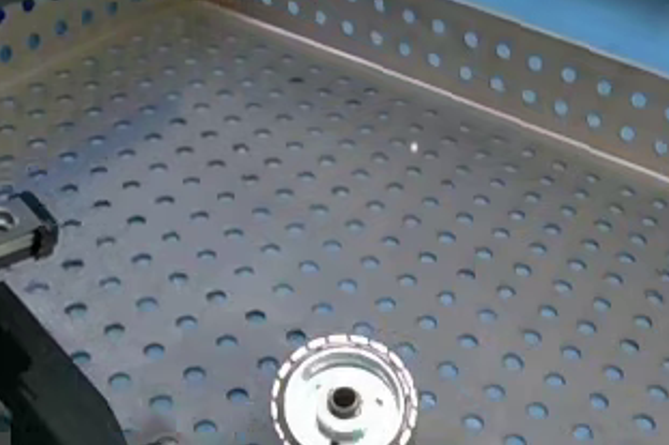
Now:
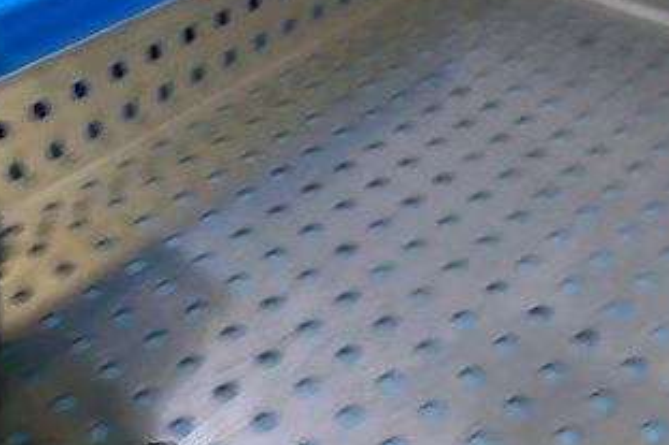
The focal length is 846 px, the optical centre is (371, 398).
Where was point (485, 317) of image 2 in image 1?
[216, 323]
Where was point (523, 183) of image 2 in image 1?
[245, 204]
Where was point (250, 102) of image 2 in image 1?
out of view
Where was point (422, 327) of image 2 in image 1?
[159, 335]
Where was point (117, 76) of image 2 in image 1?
out of view
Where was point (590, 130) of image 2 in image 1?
[302, 157]
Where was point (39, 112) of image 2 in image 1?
out of view
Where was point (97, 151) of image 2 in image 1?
out of view
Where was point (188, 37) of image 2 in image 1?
out of view
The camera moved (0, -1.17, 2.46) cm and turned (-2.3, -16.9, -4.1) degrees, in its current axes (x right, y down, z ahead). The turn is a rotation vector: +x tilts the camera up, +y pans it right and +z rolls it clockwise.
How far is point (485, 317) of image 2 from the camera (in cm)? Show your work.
Match in image 1: (216, 323)
Lens distortion: small
Corrected for the turn = (216, 323) rotated by (2.3, 16.9, 4.1) degrees = (474, 287)
Disparity in y = 287 - 317 = -30 px
Pixels from centre = 287 - 398 = -111 px
Depth = (focal length · move down - pixels from centre · move ahead) / disparity = (846 · (-1.17) - (-111) · 2.46) / (-30) = (-989.82 - (-273.06)) / (-30) = -716.76 / (-30) = 23.9 cm
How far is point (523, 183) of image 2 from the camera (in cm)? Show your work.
Match in image 1: (245, 204)
Lens distortion: small
Corrected for the turn = (245, 204) rotated by (2.3, 16.9, 4.1) degrees = (512, 168)
Disparity in y = 168 - 183 = -15 px
Pixels from centre = 168 - 398 = -230 px
Depth = (focal length · move down - pixels from centre · move ahead) / disparity = (846 · (-1.17) - (-230) · 2.46) / (-15) = (-989.82 - (-565.8)) / (-15) = -424.02 / (-15) = 28.3 cm
